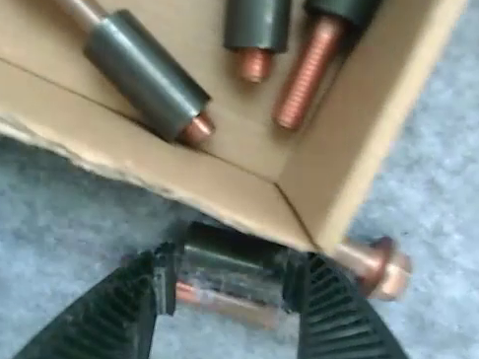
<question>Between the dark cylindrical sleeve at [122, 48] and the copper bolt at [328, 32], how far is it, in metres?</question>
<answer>About 0.054 metres</answer>
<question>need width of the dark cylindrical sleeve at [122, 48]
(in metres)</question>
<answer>About 0.016 metres</answer>
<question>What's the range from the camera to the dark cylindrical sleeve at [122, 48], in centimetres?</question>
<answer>About 11.5 centimetres</answer>
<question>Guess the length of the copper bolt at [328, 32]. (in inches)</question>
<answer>About 1.3 inches</answer>
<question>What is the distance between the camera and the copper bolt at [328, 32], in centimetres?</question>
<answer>About 11.8 centimetres</answer>
